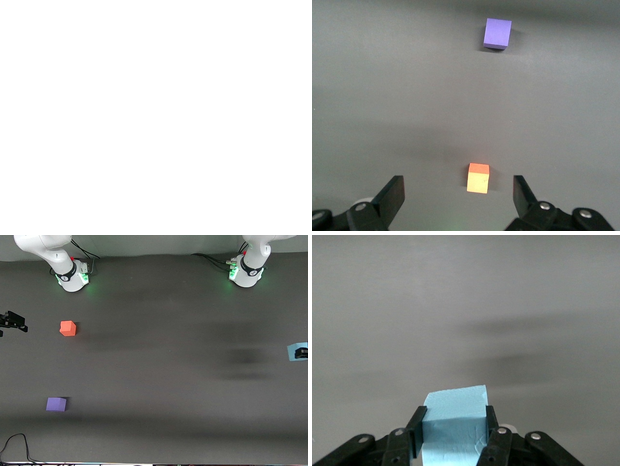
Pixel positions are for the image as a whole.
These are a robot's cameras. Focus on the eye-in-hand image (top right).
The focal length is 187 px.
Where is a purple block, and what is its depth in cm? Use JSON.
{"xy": [497, 33], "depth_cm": 46.4}
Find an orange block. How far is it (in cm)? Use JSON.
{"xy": [478, 178], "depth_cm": 54.5}
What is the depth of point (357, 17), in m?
0.54
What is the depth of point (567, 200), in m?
0.59
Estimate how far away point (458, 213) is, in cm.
63.1
